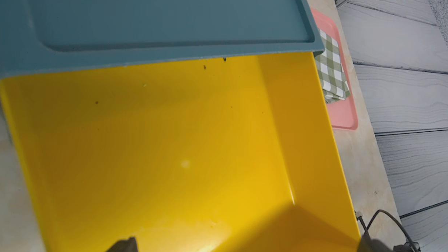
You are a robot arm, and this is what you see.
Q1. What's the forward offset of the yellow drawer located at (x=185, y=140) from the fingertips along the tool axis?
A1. ~8.7 cm

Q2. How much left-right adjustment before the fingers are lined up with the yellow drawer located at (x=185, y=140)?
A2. left by 4.0 cm

